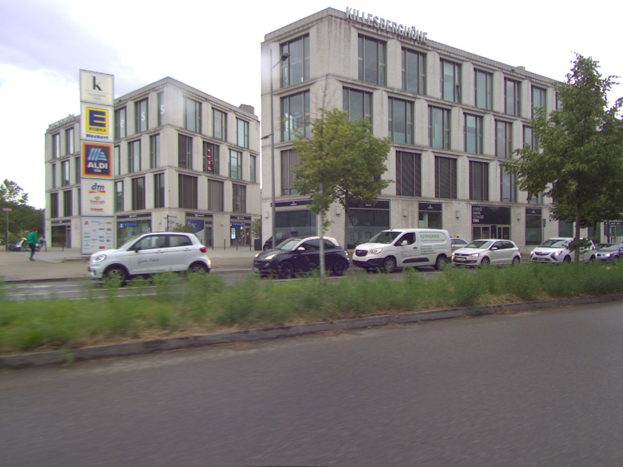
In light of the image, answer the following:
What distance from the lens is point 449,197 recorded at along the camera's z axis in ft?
108

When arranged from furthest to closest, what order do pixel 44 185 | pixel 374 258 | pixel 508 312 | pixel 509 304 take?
pixel 44 185 → pixel 374 258 → pixel 509 304 → pixel 508 312

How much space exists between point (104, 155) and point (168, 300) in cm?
1701

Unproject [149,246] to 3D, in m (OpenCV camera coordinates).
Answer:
(-4.89, 0.38, 11.32)

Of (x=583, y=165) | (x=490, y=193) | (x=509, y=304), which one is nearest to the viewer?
(x=509, y=304)

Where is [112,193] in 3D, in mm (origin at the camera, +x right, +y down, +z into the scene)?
(-10807, -2054, 20287)

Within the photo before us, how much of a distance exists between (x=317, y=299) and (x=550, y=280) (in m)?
6.57

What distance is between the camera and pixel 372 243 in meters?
16.0

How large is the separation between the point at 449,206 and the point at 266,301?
96.1ft

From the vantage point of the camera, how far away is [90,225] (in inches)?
777

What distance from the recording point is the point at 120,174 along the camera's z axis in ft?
137

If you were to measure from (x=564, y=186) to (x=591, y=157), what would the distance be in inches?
39.6

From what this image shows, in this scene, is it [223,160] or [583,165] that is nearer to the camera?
[583,165]

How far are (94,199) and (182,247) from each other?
11211 mm

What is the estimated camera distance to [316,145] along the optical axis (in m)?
8.20

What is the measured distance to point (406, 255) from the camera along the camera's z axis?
1649 centimetres

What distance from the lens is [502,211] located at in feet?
120

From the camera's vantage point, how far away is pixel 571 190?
41.7 feet

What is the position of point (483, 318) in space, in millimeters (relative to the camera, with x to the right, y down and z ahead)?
(3204, 1538, 7344)

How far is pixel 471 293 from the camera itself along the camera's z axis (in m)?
8.23

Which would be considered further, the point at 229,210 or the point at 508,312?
the point at 229,210

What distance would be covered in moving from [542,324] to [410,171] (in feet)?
81.8

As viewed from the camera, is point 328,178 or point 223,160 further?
point 223,160
